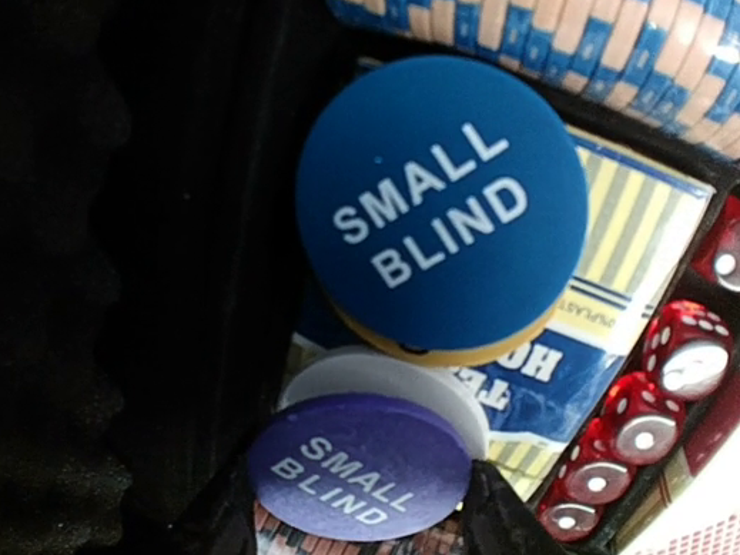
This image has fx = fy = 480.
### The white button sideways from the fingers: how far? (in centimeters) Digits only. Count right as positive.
0.5

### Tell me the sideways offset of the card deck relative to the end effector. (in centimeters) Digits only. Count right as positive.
4.7

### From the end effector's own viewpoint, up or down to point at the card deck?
up

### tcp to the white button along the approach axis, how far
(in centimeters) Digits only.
0.9

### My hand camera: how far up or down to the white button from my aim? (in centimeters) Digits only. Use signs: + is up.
2.5

